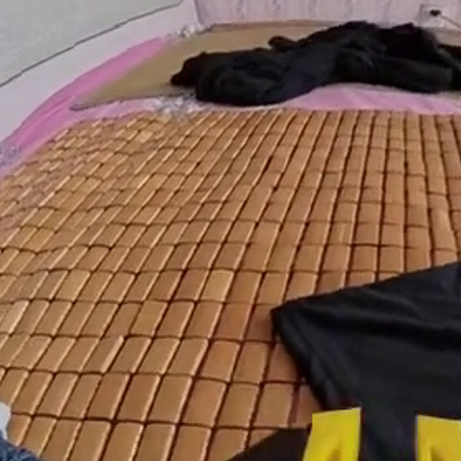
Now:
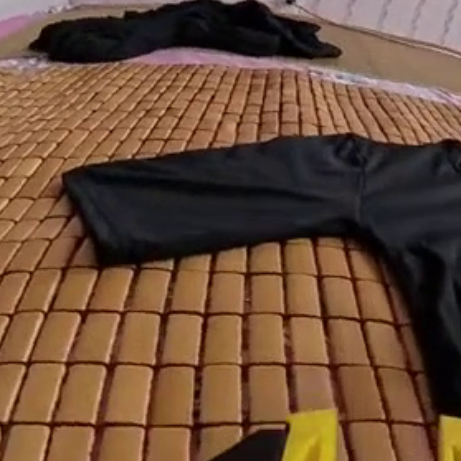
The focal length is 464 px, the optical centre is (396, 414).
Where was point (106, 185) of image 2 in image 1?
[330, 333]
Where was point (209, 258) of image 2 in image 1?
out of view
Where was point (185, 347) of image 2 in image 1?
out of view
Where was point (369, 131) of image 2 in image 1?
out of view
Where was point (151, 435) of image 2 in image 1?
out of view
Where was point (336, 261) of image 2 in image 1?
out of view
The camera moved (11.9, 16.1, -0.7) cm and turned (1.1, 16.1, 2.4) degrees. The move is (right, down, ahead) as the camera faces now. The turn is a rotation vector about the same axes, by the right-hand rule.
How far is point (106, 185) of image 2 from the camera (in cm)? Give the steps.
Same point in image 1: (330, 333)
Lens distortion: too large to triangulate
Depth ≈ 36.3 cm
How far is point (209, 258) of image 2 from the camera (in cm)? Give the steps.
Same point in image 1: out of view, so can't triangulate
Depth ≈ 33.1 cm
